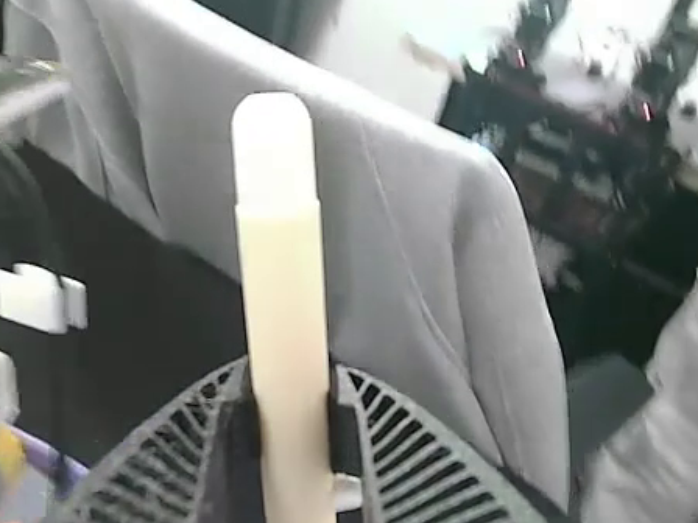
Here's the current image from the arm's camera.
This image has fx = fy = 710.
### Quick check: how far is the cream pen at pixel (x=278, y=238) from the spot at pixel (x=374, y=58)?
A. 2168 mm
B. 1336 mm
A. 2168 mm

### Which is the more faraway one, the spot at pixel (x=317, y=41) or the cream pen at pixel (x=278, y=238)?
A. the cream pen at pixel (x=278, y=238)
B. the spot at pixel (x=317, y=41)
B. the spot at pixel (x=317, y=41)

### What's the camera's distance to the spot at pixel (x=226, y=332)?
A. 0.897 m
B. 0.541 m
B. 0.541 m

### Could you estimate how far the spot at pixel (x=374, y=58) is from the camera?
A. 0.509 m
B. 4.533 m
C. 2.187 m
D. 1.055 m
C. 2.187 m

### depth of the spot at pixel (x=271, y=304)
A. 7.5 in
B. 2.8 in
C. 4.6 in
C. 4.6 in

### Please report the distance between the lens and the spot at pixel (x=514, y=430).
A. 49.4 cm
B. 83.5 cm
A. 49.4 cm

